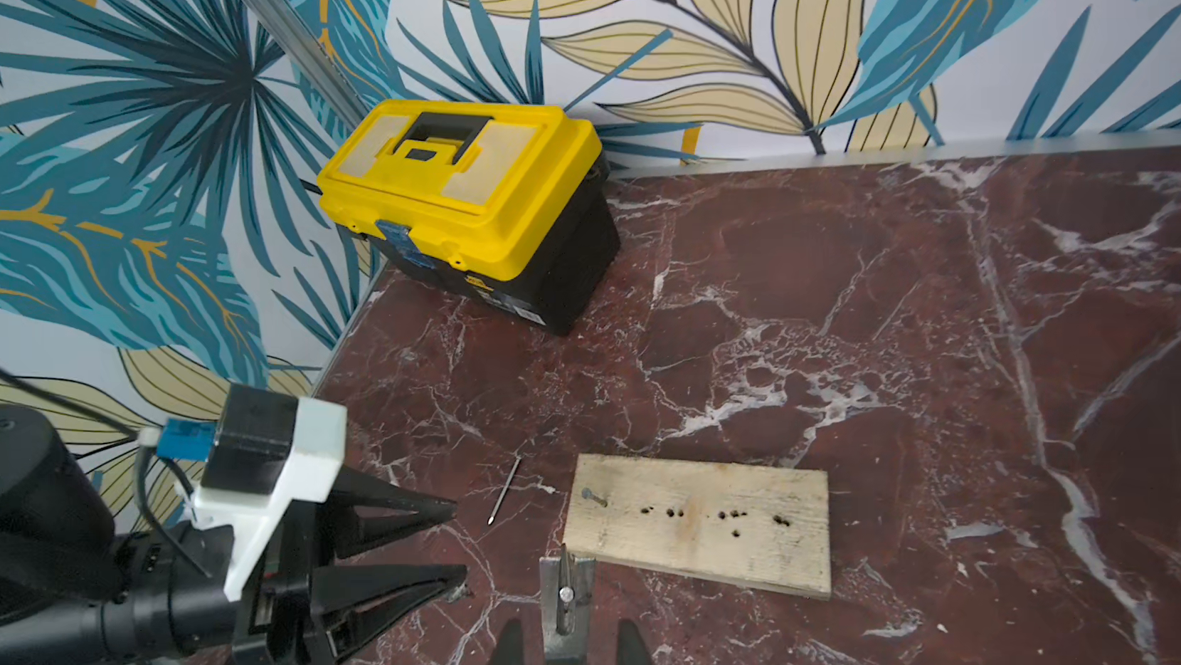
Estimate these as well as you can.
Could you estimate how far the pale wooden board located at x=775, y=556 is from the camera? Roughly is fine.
Approx. 34 centimeters.

